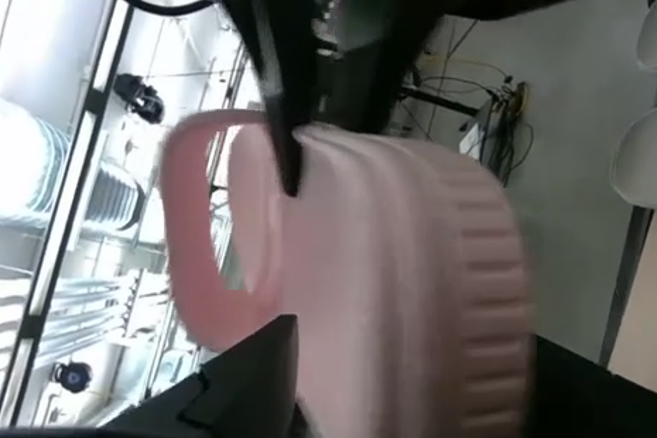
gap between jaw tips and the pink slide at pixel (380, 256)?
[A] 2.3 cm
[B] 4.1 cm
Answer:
B
